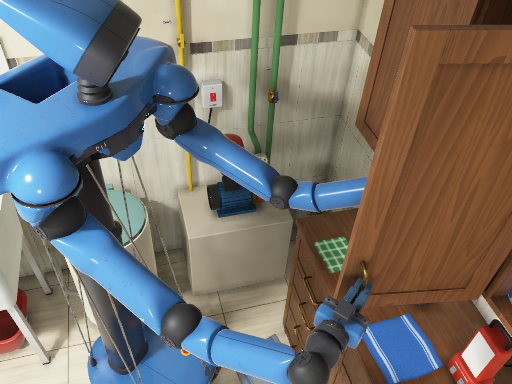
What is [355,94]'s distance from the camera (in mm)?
2279

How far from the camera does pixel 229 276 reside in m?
2.593

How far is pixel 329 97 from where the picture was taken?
238.7 cm

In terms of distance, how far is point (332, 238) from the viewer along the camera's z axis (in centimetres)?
183.1

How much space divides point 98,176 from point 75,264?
40.0 cm

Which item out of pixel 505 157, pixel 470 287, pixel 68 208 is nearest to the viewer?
pixel 505 157

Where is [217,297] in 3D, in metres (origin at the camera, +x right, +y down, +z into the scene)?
(-0.214, 0.588, 2.639)

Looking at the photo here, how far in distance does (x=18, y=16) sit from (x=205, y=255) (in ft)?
5.534

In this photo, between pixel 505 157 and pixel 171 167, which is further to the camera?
pixel 171 167

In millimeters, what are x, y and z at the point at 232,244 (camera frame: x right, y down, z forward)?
(-119, 267, 2408)

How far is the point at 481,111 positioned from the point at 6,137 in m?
0.881

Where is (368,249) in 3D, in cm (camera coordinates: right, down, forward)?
(22.4, 11.5, 94.5)

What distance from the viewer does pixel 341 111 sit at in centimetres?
246.1

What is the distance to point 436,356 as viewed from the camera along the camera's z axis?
1.493 metres

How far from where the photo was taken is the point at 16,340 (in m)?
2.307

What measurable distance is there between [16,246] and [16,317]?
303 millimetres

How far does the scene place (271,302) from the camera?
8.636 ft

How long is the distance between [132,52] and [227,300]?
5.602ft

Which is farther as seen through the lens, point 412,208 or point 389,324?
point 389,324

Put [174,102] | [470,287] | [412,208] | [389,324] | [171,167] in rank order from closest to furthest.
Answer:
[412,208]
[470,287]
[174,102]
[389,324]
[171,167]

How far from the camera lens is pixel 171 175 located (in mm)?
2459

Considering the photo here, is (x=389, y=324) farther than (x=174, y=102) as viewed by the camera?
Yes

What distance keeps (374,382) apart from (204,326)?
700 mm
